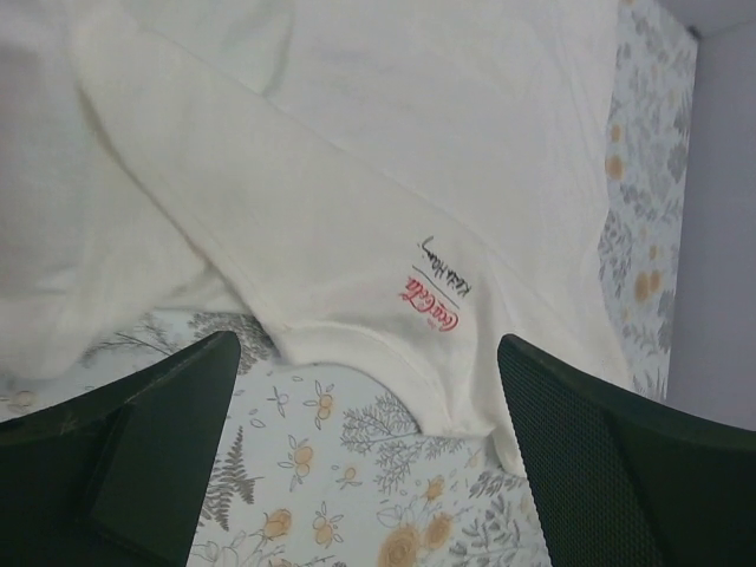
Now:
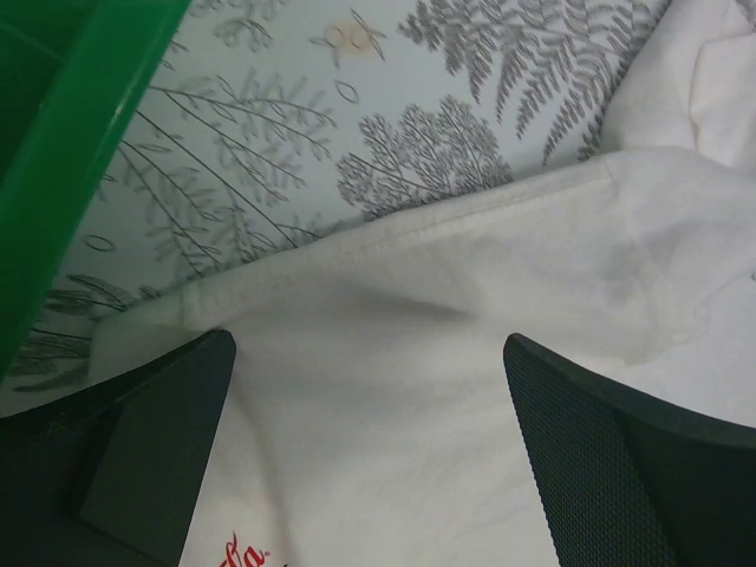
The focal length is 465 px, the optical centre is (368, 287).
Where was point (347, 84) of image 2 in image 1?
out of view
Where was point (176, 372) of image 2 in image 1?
on the gripper
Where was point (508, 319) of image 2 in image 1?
[340, 32]
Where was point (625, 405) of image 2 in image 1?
on the gripper
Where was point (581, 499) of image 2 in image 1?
on the gripper
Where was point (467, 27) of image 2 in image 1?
out of view
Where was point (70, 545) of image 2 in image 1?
on the gripper
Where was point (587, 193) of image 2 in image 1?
out of view
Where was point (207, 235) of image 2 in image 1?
out of view
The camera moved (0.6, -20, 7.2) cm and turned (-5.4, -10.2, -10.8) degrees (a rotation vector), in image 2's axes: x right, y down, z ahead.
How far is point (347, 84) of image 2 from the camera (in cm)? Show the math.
Match in image 1: out of view, so can't triangulate
Depth by eye: about 15.2 cm
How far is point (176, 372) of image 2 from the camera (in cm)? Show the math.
Match in image 1: it moves with the camera, so can't triangulate
Depth by eye: about 11.0 cm
